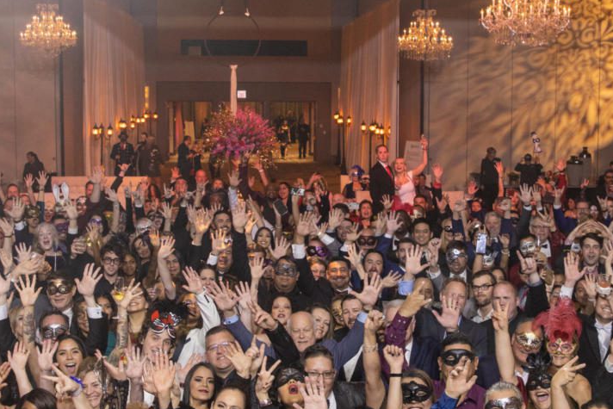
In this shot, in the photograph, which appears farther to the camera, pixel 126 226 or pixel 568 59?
pixel 568 59

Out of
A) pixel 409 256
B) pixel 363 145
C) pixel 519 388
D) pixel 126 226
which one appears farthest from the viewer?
pixel 363 145

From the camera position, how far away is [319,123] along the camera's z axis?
28.5 metres

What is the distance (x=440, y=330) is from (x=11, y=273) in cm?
267

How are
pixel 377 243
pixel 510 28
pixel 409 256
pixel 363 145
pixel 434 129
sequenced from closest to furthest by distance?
pixel 409 256
pixel 377 243
pixel 510 28
pixel 434 129
pixel 363 145

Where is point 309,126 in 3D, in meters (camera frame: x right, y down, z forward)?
(0.09, -2.13, 28.90)

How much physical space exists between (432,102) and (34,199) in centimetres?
933

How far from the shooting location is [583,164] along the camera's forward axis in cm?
1792

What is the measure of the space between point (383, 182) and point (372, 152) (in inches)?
347

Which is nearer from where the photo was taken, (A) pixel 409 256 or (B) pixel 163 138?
(A) pixel 409 256

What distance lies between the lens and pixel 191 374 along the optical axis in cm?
431

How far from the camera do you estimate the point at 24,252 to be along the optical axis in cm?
703

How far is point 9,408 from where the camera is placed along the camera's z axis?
4.72m

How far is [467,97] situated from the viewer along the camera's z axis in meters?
18.0

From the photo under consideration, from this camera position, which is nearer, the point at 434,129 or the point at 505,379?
the point at 505,379

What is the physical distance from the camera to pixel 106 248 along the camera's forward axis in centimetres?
700

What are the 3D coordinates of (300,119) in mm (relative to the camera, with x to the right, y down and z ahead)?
(-146, -2315, 28902)

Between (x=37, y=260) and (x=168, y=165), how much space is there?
19373mm

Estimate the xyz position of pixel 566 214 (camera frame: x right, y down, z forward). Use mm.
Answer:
(2429, 96, 9929)

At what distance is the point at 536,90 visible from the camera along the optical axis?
18186 mm

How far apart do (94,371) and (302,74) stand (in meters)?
23.2

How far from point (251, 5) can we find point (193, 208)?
1805cm

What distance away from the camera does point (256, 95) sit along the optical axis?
1079 inches
